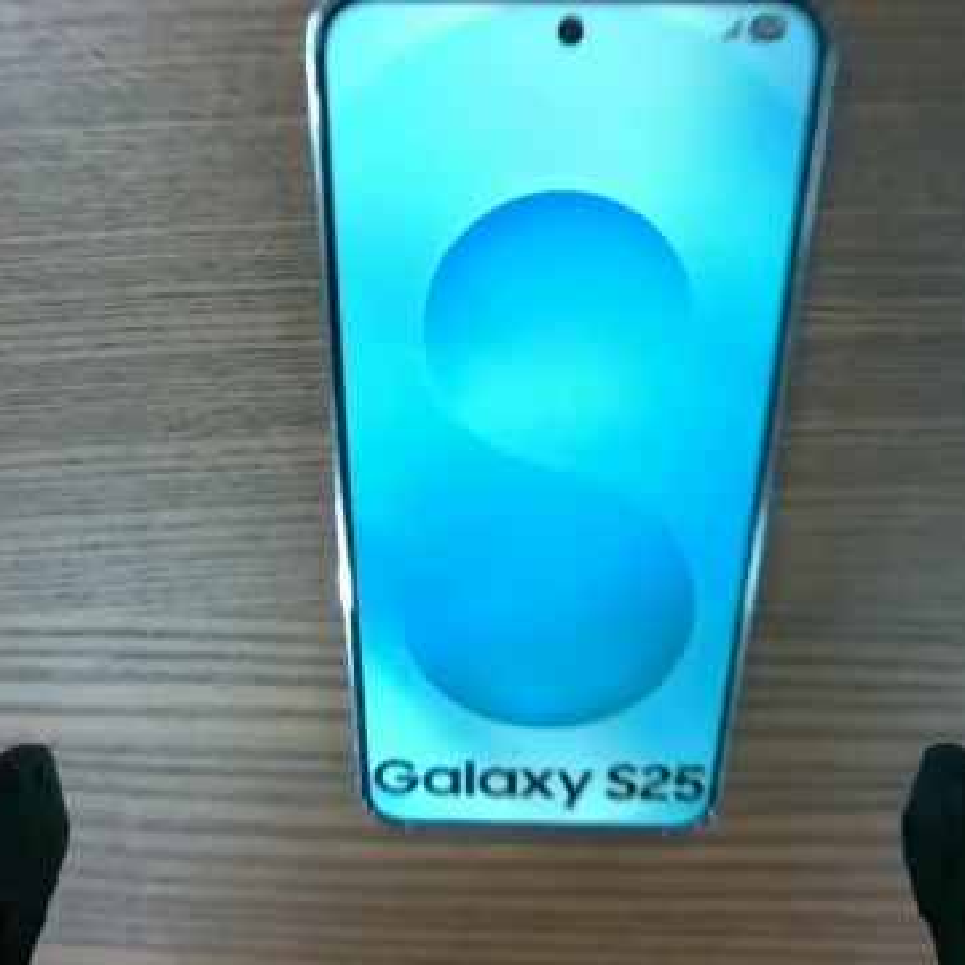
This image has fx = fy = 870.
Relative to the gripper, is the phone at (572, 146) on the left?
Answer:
No.
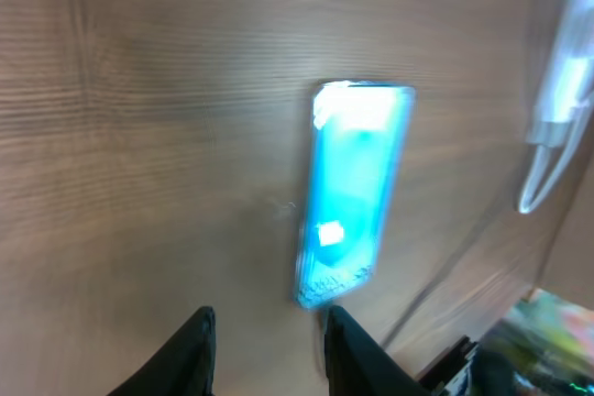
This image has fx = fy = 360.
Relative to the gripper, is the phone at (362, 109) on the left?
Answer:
No.
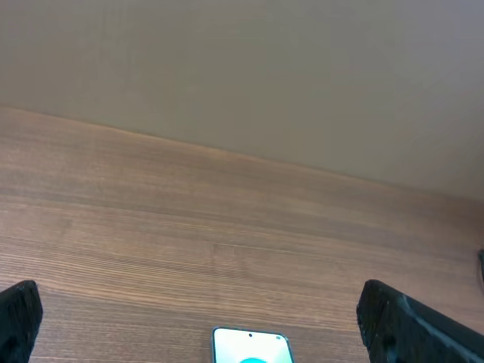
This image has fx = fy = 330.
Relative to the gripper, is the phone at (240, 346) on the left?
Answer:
No.
